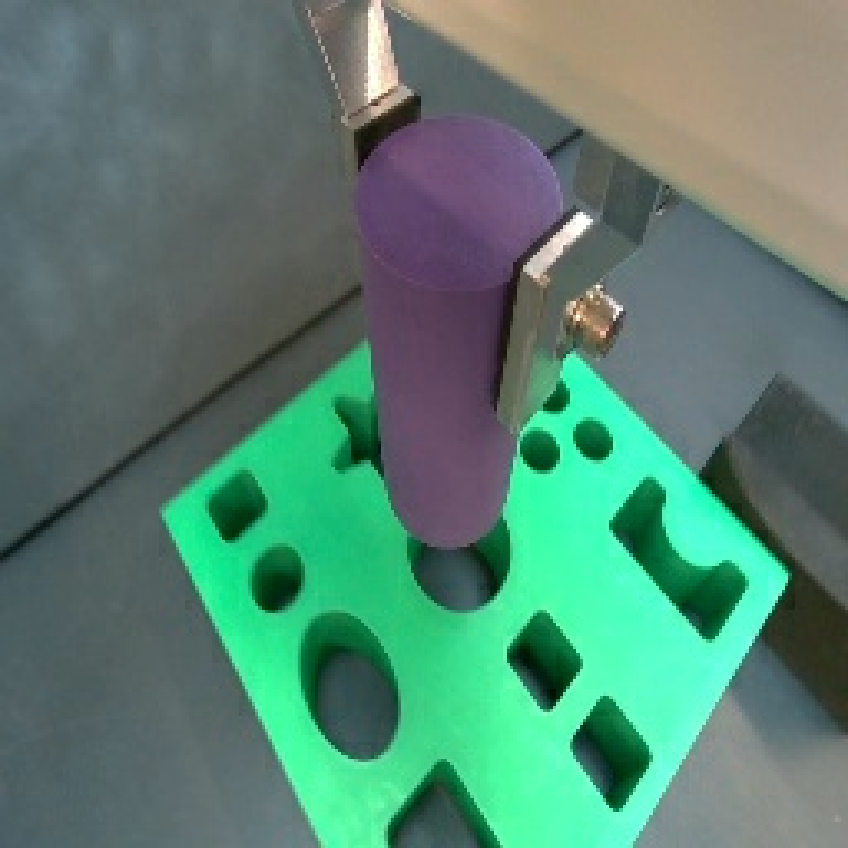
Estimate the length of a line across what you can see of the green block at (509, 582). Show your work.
Physical size ≈ 23.2 cm
Edges: (284, 765), (671, 453)
Apparent size = √((671 − 284)² + (765 − 453)²) = 497 px
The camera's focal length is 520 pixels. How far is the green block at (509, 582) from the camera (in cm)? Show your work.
Depth = focal length × physical size ÷ apparent size = 520 × 23.2 ÷ 497 = 24.3 cm
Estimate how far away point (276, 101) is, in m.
0.361
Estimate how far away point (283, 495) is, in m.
0.276
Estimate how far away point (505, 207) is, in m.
0.118
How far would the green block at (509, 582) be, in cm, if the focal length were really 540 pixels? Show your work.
Depth = focal length × physical size ÷ apparent size = 540 × 23.2 ÷ 497 = 25.2 cm
